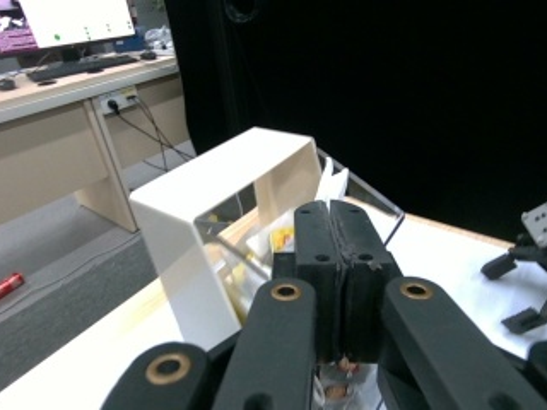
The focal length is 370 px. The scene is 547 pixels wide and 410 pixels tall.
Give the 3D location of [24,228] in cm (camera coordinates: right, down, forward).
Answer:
(-127.2, 11.8, 196.3)

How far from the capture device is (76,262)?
1678mm

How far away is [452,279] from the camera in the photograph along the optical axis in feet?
1.610

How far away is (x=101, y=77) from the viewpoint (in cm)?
148.2

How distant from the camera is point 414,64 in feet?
3.148

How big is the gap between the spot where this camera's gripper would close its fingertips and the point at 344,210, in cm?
1.0

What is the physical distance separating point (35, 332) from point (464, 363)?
1623 millimetres

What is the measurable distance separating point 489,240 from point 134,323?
539 mm

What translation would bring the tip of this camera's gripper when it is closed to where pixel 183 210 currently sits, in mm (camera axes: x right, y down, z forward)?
(-72, -3, 119)

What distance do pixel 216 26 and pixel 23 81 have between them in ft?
2.720

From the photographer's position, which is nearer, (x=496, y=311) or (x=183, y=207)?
(x=183, y=207)

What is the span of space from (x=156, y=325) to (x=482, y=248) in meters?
0.473

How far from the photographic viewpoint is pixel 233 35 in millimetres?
1335

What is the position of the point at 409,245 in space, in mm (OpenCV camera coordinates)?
(210, 62, 559)

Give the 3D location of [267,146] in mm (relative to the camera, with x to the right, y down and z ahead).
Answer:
(-5, -48, 302)

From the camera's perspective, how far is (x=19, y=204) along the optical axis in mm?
1424

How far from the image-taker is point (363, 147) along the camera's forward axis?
119.8 centimetres

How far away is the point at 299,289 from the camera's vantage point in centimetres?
7.1

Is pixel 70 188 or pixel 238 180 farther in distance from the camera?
pixel 70 188

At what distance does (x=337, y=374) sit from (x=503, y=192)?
884 mm

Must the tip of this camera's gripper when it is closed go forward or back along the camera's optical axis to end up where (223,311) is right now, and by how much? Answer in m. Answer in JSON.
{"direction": "forward", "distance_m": 0.146}

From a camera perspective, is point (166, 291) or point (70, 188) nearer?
point (166, 291)

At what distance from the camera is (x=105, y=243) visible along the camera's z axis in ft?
5.820

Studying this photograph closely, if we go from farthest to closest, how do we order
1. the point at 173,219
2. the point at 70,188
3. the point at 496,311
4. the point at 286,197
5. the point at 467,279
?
the point at 70,188 > the point at 467,279 > the point at 496,311 > the point at 286,197 > the point at 173,219

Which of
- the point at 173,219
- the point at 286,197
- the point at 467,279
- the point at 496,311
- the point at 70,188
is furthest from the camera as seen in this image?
the point at 70,188

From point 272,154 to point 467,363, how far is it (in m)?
0.245

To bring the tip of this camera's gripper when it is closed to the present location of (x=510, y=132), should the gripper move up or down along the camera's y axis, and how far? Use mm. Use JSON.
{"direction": "up", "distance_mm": 188}
